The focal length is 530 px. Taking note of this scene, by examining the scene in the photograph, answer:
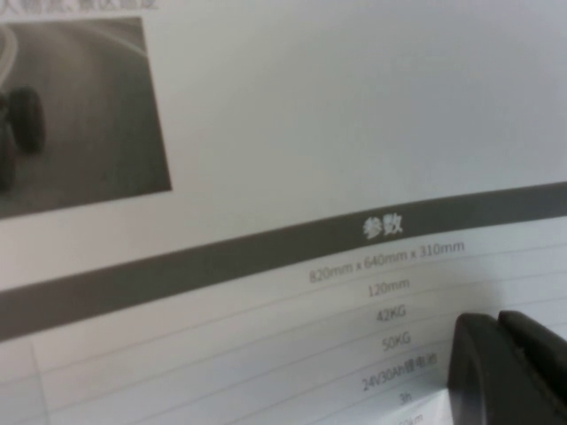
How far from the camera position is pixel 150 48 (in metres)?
0.093

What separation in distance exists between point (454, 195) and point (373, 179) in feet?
0.066

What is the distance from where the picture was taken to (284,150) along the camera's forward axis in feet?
0.330

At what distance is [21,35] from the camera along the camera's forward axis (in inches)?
3.45

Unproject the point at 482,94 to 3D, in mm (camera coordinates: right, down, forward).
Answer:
(43, -27, 115)

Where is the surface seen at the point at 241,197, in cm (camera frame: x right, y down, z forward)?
(-0.7, -0.4, 9.9)

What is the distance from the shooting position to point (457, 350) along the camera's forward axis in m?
0.111

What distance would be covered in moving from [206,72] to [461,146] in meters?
0.056

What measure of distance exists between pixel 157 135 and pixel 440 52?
61 millimetres

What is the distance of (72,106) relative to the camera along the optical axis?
90 millimetres

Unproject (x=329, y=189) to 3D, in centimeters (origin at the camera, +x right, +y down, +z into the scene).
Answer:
(1.0, -0.6, 10.4)

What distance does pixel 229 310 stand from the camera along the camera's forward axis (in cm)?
9.9

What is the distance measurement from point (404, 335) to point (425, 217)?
0.083 feet

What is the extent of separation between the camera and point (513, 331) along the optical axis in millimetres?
102

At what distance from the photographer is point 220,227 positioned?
0.098 meters

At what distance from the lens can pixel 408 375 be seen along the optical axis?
115 millimetres

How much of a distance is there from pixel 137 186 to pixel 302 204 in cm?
3.1

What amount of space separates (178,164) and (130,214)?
0.012 meters
